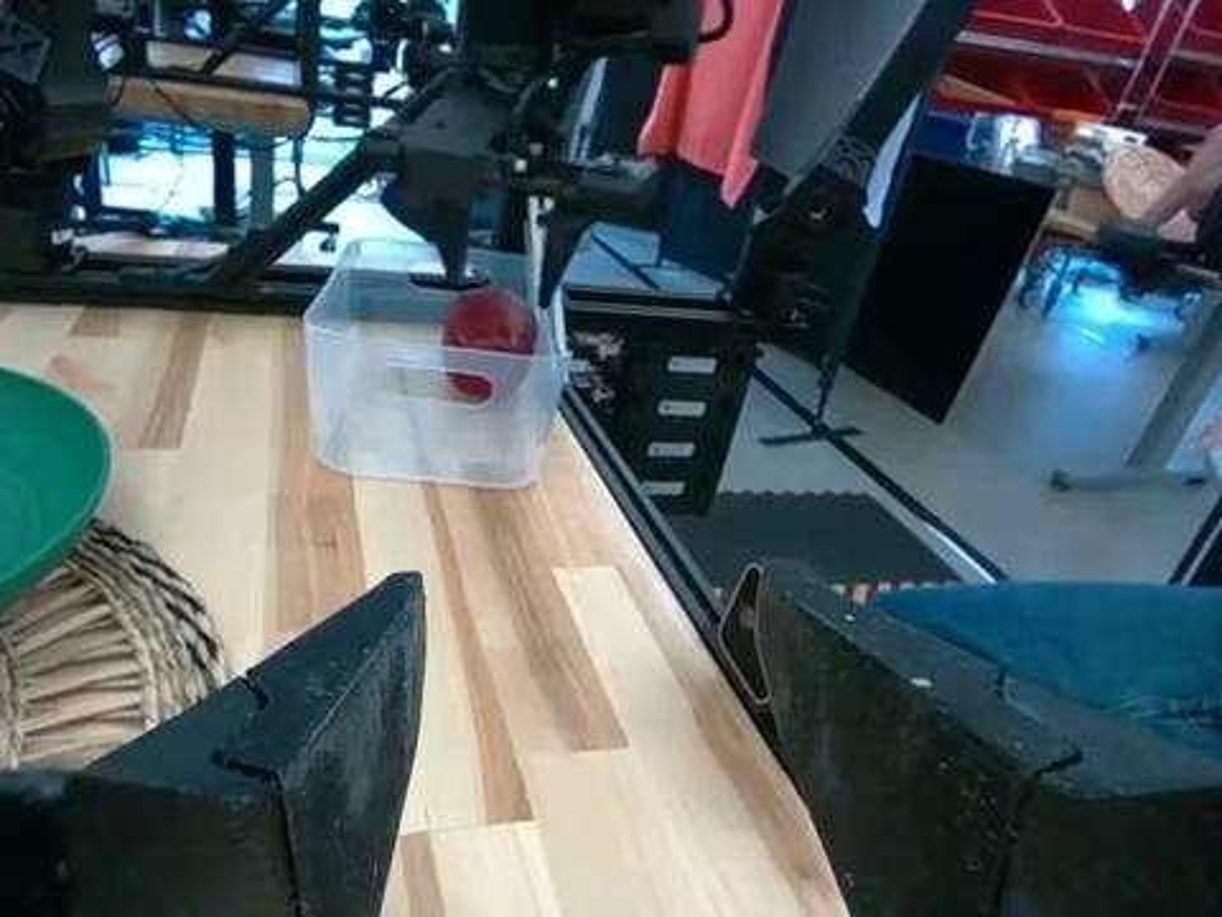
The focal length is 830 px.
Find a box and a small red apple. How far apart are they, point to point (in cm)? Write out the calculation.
Box: at (398, 429), depth ≈ 43.6 cm
Small red apple: at (490, 322), depth ≈ 53.1 cm
Difference in the image plane ≈ 8.6 cm
Depth difference = 53.1 - 43.6 = 9.5 cm
Total distance = √(difference in the image plane² + depth difference²) = √(8.6² + 9.5²) = 12.8 cm
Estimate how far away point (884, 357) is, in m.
3.334
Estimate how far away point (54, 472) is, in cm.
35.8
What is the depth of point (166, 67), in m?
1.758
